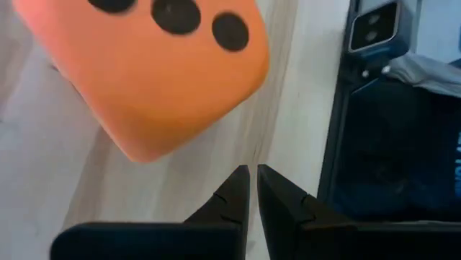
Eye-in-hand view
Gripper needs to face the orange die at (162, 60). What's the shift across and up/down?
=> Left 3.3 cm / up 5.1 cm.
